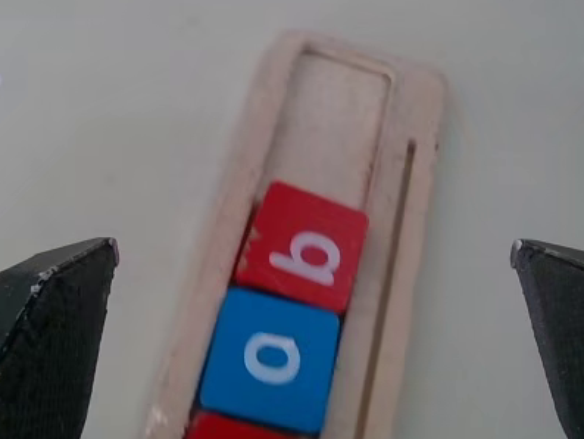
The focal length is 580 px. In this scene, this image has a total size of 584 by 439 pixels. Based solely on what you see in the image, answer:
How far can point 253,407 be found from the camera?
138mm

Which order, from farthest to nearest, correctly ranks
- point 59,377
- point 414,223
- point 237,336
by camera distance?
point 414,223 > point 237,336 > point 59,377

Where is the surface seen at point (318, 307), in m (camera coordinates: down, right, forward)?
(0.023, 0.007, 0.152)

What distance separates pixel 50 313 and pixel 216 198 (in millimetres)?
98

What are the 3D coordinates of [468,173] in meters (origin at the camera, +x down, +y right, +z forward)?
(-0.015, 0.056, 0.188)

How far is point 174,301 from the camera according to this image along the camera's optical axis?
156mm

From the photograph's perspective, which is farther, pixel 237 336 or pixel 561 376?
pixel 237 336

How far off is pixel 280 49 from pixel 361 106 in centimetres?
3.3

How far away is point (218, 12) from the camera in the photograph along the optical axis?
0.651 ft

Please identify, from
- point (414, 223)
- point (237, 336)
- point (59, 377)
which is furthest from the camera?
point (414, 223)

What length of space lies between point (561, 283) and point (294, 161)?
101mm

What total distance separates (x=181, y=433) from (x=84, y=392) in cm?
5.5

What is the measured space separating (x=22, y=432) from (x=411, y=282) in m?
0.119

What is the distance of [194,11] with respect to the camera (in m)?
0.197

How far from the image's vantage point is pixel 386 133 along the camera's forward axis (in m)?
0.185

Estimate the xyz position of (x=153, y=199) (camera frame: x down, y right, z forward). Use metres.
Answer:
(-0.006, -0.040, 0.167)

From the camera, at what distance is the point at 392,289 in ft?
0.535

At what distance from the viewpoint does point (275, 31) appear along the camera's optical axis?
0.199 m

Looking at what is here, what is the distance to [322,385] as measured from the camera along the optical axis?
0.143 metres

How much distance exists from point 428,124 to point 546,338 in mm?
107

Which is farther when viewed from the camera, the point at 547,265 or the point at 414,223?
the point at 414,223

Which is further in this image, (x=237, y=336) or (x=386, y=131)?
(x=386, y=131)

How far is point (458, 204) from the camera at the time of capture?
0.183 meters
